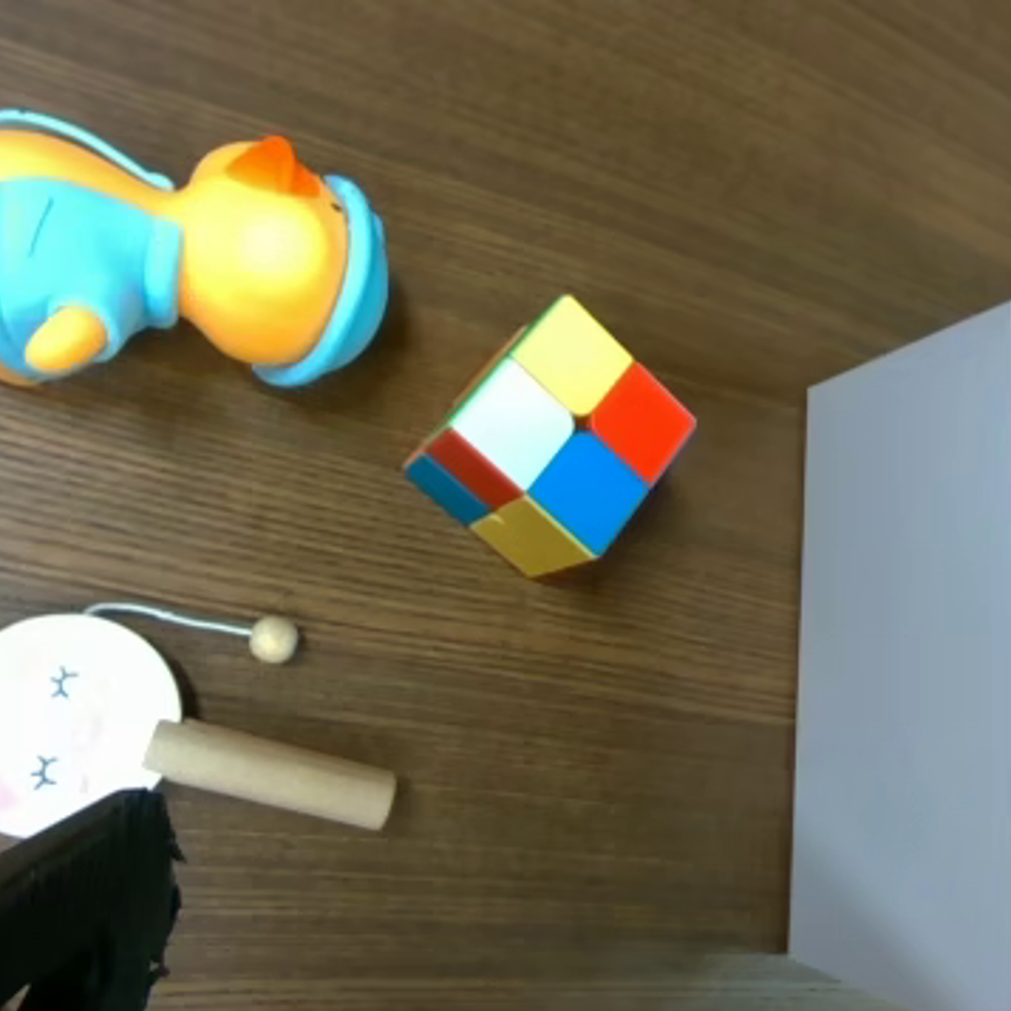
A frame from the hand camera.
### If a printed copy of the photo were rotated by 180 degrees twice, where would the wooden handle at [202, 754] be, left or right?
Left

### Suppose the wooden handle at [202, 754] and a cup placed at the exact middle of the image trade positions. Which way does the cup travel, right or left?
Left

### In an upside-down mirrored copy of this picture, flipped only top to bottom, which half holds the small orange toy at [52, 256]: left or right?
Left

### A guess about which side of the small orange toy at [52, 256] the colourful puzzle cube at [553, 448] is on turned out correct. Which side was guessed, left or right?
Right

